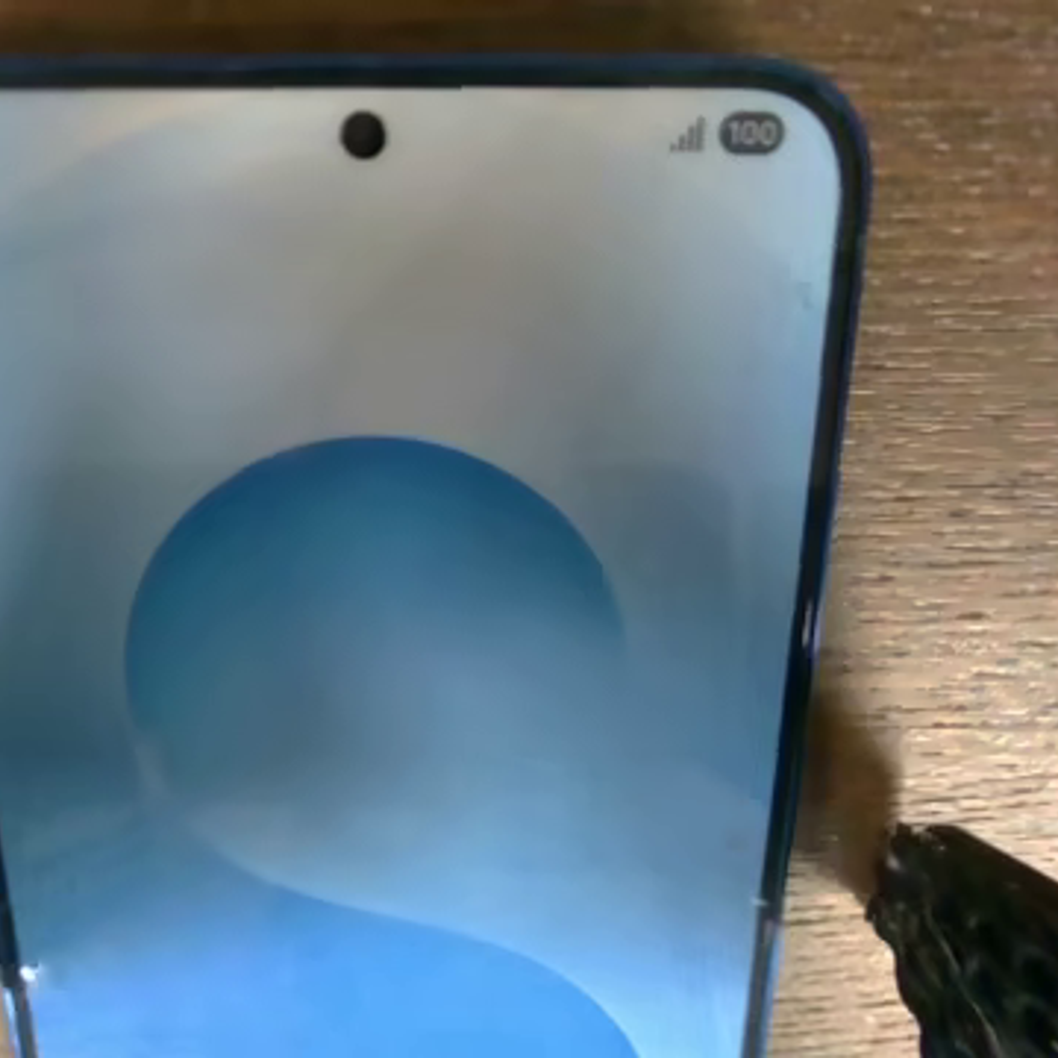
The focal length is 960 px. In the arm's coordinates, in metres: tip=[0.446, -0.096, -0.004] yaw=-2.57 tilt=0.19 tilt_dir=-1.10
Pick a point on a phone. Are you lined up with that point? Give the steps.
Phone: at (374, 327)
Going straight down, the gripper lands at: (453, 868)
Gap right in the picture: about -0.006 m
Gap up in the picture: about 0.054 m
Picture right, in the arm's axes = (cos(yaw), sin(yaw)) = (cos(-2.57), sin(-2.57)) = (-0.841, -0.541)
Picture up, in the arm's axes = (-sin(yaw), cos(yaw)) = (0.541, -0.841)
Move = gap right * picture right + gap up * picture up = -0.006 * (-0.841, -0.541) + 0.054 * (0.541, -0.841) = (0.034, -0.042) m
Goal = tip + move = (0.446, -0.096) + (0.034, -0.042) = (0.480, -0.138) m
Distance to move = sqrt(0.034^2 + (-0.042)^2) = 0.054 m
Lined up (within 0.02 m)? 0.054 >= 0.02, so no
